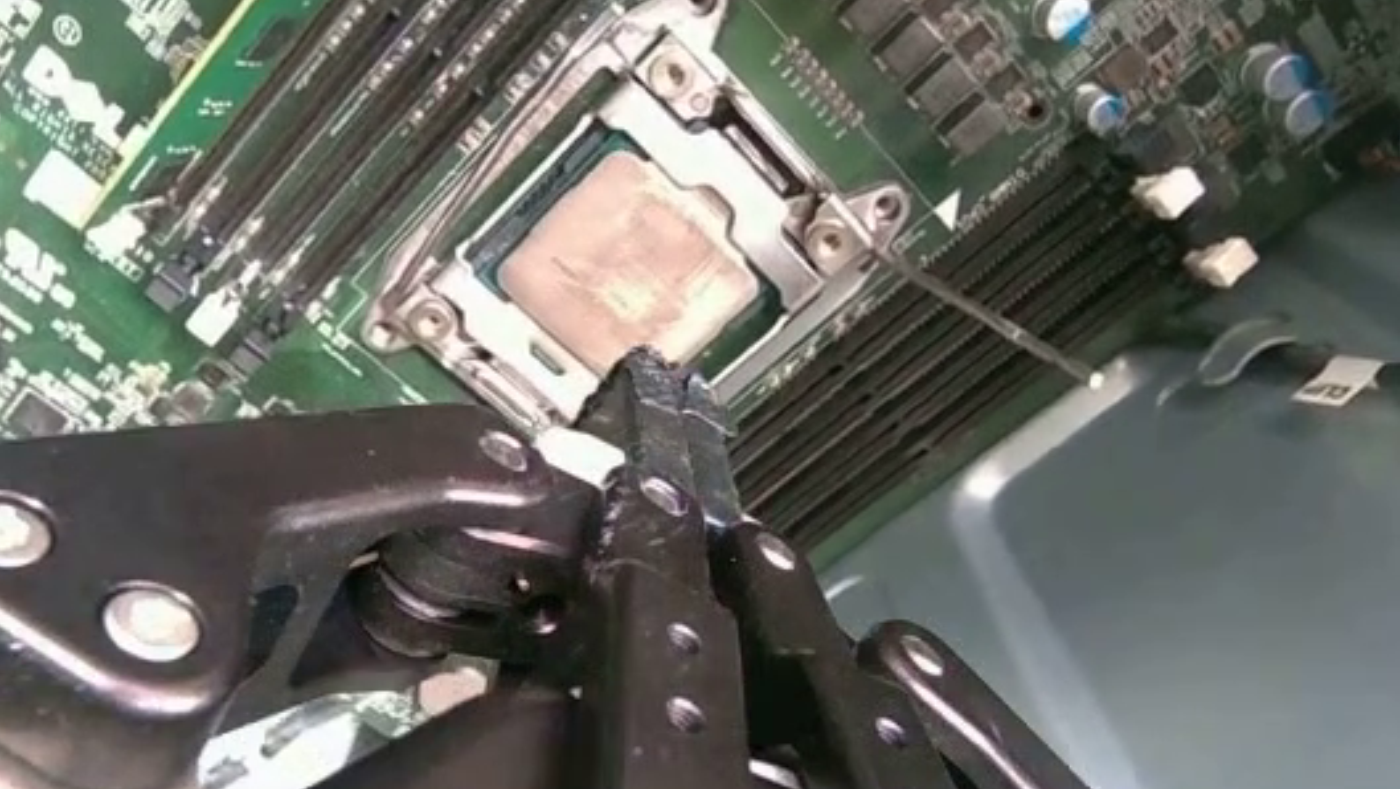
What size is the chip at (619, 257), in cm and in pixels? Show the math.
True size ≈ 4.3 cm
Opposite edges: (562, 200), (708, 346)
Apparent size = √((708 - 562)² + (346 - 200)²) = 206 px
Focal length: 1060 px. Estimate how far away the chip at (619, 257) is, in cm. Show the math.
Depth = focal length × true size / apparent size = 1060 × 4.3 / 206 = 22.1 cm
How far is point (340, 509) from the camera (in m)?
0.091
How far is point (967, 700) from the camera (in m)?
0.113
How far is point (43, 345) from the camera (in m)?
0.233
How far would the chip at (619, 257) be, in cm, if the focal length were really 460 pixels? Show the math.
Depth = focal length × true size / apparent size = 460 × 4.3 / 206 = 9.6 cm
